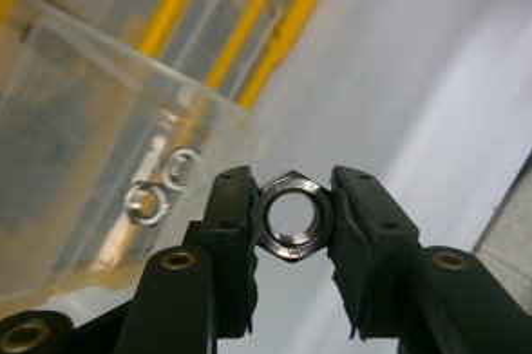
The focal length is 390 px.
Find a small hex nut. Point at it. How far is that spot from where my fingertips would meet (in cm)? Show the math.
Where the fingertips would meet: pixel (301, 239), depth ≈ 11.2 cm
Small hex nut: pixel (290, 248), depth ≈ 10.5 cm
Forward = object depth - fingertip depth = 10.5 - 11.2 = -0.7 cm
Right of the fingertips ≈ -0.4 cm
Down from the fingertips ≈ 0.2 cm
Total distance = √(forward² + right² + down²) = √((-0.7)² + (-0.4)² + 0.2²) = 0.8 cm
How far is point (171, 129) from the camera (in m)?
0.27
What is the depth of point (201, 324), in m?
0.06
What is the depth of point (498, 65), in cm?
38.2
